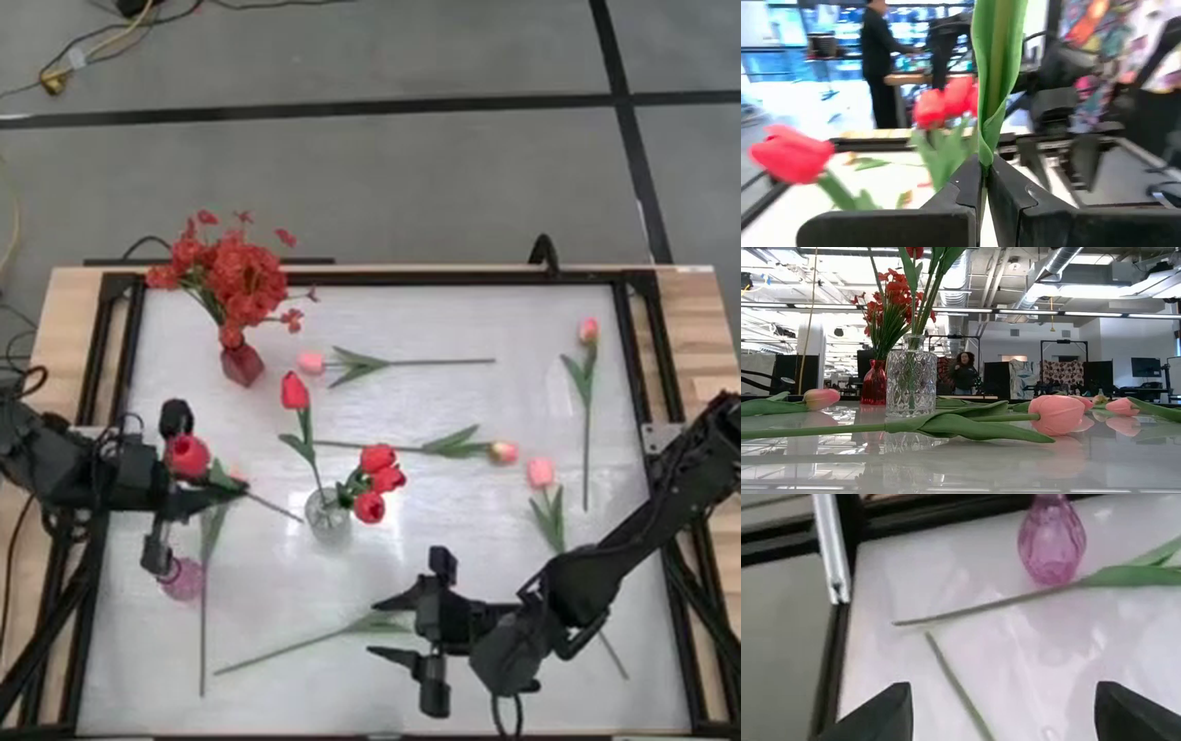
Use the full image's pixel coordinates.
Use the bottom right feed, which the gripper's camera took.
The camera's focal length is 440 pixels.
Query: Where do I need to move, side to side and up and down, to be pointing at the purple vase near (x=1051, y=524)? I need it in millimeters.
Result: 63 millimetres right, then 7 millimetres up.
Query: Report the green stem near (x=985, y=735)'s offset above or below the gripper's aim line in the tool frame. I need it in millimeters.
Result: 125 millimetres down.
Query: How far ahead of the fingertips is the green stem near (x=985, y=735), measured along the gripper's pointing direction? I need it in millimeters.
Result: Roughly 168 millimetres.
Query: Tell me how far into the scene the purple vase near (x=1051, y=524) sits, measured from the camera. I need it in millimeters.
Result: Roughly 377 millimetres.
